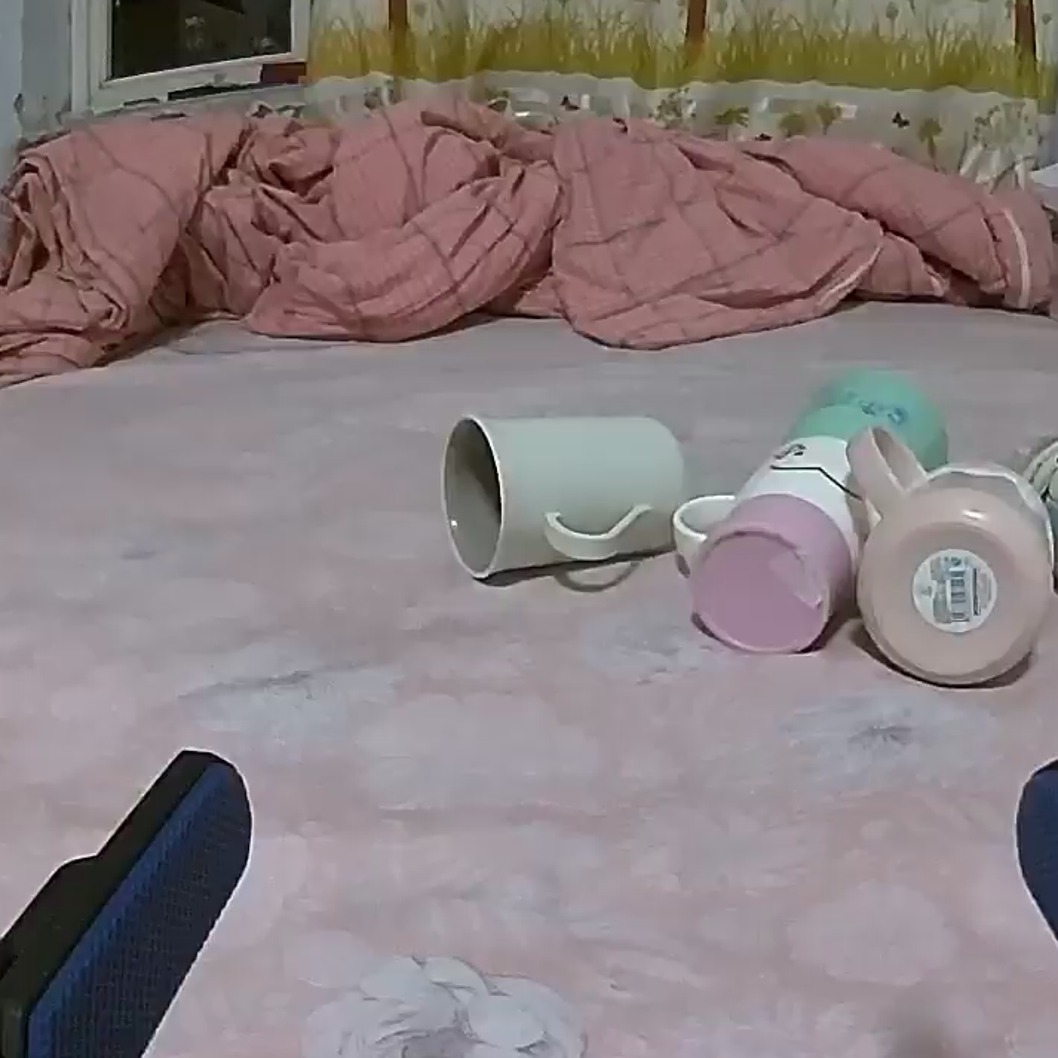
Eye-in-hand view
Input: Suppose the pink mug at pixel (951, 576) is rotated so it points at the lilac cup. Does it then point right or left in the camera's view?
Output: Left.
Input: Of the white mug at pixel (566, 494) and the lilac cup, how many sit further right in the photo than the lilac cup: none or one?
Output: None.
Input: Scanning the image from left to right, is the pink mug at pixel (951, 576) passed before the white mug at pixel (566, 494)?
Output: No.
